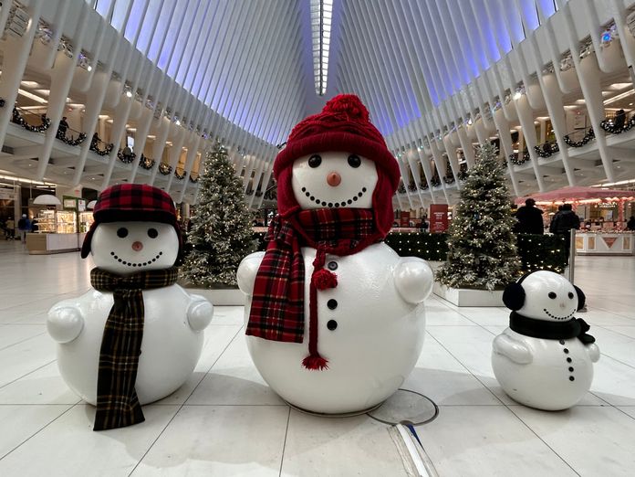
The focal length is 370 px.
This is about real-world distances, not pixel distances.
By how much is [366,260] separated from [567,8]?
15.2 metres

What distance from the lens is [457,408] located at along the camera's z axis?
2396 mm

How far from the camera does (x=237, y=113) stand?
1251 inches

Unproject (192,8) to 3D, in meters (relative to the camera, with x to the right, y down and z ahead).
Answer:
(-6.85, -12.62, 20.33)

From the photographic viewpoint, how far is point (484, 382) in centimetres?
281

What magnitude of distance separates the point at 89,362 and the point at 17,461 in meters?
0.52

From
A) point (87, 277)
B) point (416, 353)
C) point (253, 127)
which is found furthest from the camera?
point (253, 127)

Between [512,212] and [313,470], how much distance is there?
17.8 ft

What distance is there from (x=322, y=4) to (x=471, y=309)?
109 ft

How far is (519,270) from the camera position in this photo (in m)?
5.86

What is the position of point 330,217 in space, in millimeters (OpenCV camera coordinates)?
(75, -122, 2096)

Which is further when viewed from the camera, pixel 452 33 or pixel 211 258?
pixel 452 33

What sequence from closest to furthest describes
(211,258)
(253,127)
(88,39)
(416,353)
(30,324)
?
(416,353), (30,324), (211,258), (88,39), (253,127)

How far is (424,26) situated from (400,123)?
9.46 metres

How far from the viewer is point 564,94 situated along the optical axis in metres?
15.9

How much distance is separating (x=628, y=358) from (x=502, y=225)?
2604mm

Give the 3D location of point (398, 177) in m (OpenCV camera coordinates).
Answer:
(0.52, -0.39, 2.38)

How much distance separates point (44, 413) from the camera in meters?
2.31

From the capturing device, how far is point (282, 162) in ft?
7.41

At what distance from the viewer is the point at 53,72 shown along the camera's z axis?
1353cm

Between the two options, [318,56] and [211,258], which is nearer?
[211,258]

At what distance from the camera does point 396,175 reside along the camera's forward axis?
240 cm

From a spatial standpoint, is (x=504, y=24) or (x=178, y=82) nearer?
(x=504, y=24)
